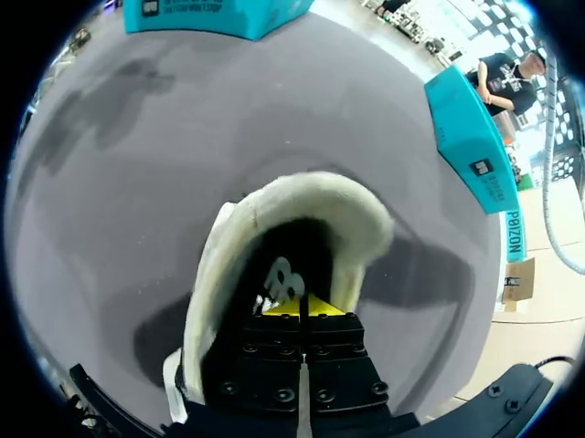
Prompt: Using depth, how far is the spot at pixel (240, 105) from the spot at pixel (195, 222), in cm?
Response: ~13.3 cm.

Prompt: Estimate the distance that separates the spot at pixel (186, 179) and the spot at pixel (157, 289). I need it in cm.
Response: ~10.1 cm.

Prompt: What is the Euclidean distance between the spot at pixel (467, 185) and the spot at pixel (368, 304), in cm?
Response: ~43.3 cm.

Prompt: What's the depth of the spot at pixel (240, 105) in this frame, in cm?
Response: ~17.3 cm.

Prompt: How far is the spot at pixel (330, 122) from me, looking through this camera, in cm?
Response: ~21.2 cm.

